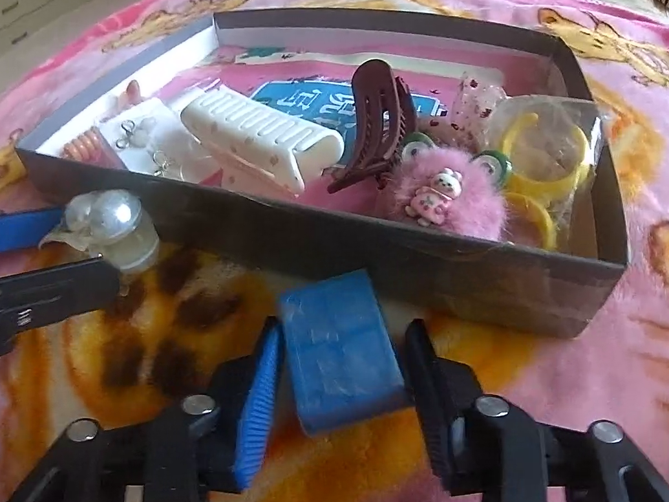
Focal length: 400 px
Operator: Would the pink fuzzy charm near (439, 187) mostly fit inside a crop of the image's left half?
Robot: no
Operator: With pixel x increasing to the right, is the image centre's x minus the pink fuzzy charm near (439, 187)'s x-coordinate negative or positive?
Robot: negative
Operator: If you stood in front of the camera facing into its lens, which hand would be on the side of the box near (532, 290): right or left?
Robot: left
